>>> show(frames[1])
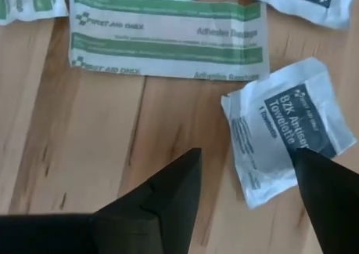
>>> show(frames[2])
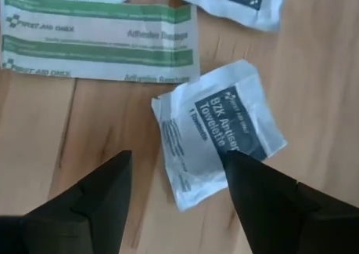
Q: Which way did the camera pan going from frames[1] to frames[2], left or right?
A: Right.
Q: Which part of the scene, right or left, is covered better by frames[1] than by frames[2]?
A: Left.
